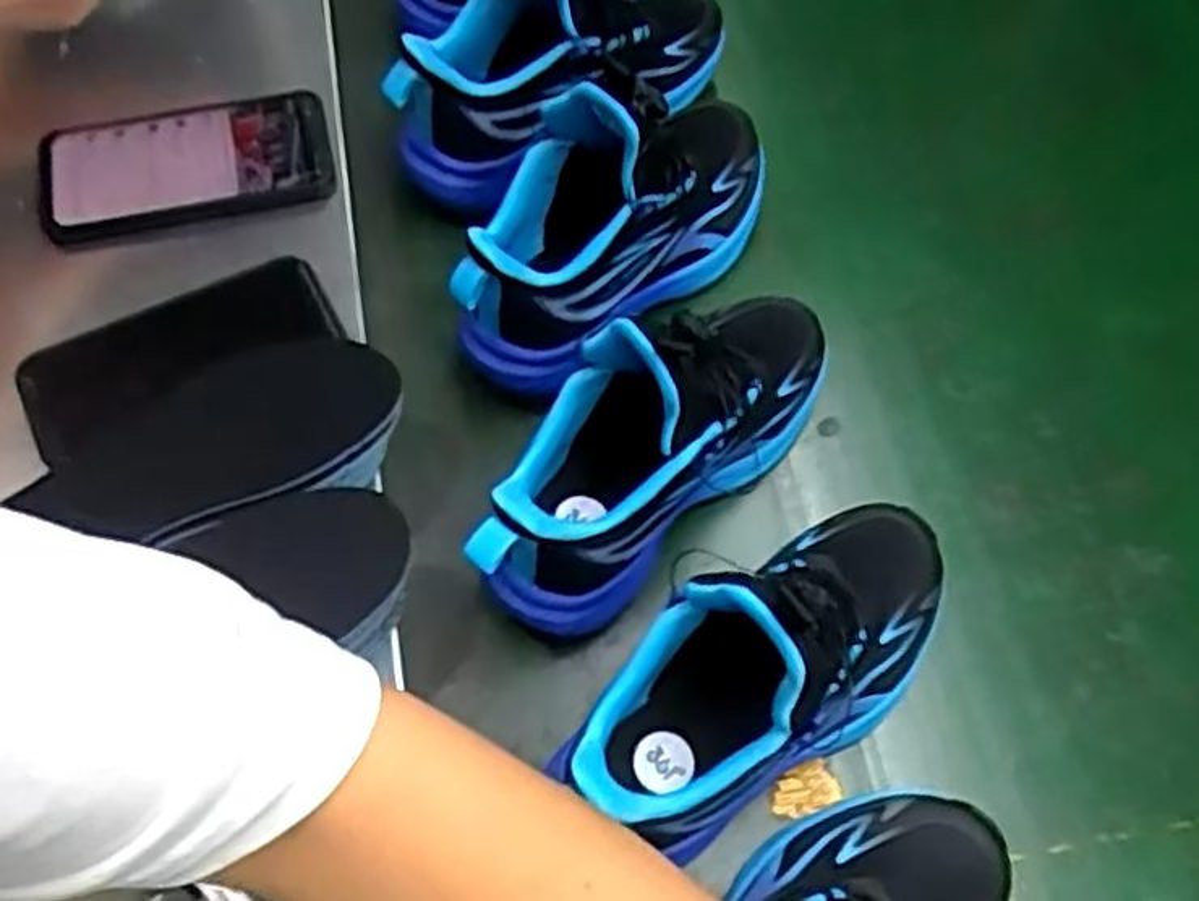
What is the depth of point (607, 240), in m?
0.548
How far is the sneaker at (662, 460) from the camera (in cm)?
52.2
